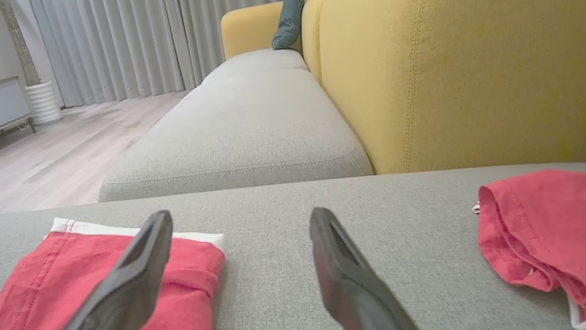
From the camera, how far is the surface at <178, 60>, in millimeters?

3711 millimeters or so.

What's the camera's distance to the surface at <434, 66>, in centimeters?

That's 54 centimeters.

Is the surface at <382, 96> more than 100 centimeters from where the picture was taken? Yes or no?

no

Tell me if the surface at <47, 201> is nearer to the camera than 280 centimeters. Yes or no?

yes

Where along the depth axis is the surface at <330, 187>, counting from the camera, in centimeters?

The surface at <330, 187> sits about 45 centimeters away.

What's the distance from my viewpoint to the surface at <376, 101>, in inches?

It's about 26 inches away.

